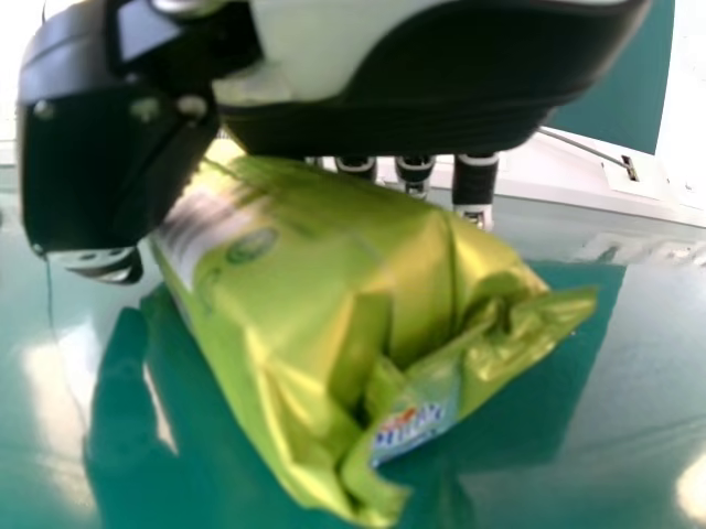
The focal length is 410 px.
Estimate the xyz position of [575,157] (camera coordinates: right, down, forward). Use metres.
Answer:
(0.259, -0.141, 0.499)

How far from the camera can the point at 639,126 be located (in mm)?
560

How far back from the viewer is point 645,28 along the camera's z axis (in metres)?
0.497

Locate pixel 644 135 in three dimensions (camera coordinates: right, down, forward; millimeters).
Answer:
(429, -208, 567)

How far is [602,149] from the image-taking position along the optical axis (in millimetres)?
518

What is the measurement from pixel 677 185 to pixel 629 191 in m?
0.118

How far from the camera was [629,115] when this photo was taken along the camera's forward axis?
1.811ft

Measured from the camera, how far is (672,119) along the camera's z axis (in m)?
0.561

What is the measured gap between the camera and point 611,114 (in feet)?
1.798

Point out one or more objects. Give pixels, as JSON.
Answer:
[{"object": "pack", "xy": [332, 299]}]

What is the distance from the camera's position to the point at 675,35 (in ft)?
1.657

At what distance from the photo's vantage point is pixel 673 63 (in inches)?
20.61

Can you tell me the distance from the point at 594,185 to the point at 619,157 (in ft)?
0.282
